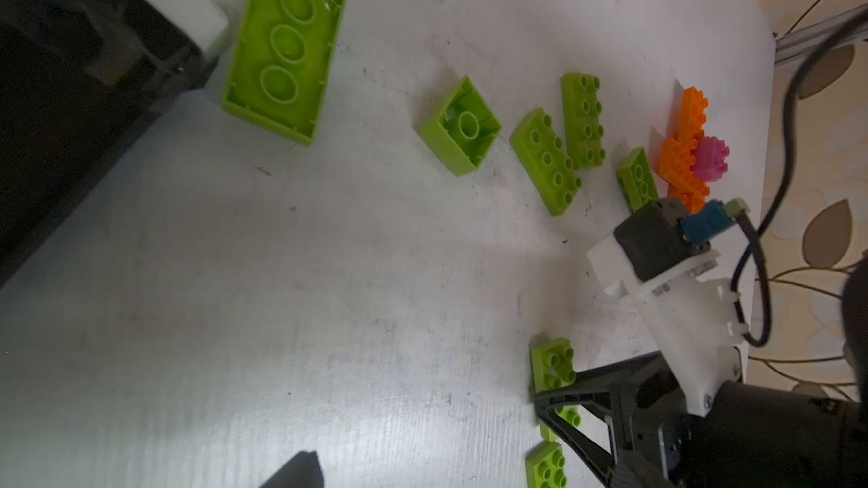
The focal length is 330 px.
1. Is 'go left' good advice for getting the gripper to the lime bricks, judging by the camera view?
Yes
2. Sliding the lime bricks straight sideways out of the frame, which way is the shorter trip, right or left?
Left
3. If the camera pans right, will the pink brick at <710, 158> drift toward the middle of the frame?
Yes
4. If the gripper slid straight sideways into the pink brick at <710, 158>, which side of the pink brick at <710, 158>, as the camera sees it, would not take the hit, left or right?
Right
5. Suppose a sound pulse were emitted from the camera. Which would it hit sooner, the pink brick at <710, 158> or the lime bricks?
The lime bricks
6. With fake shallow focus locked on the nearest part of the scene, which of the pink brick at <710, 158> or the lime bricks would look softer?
The pink brick
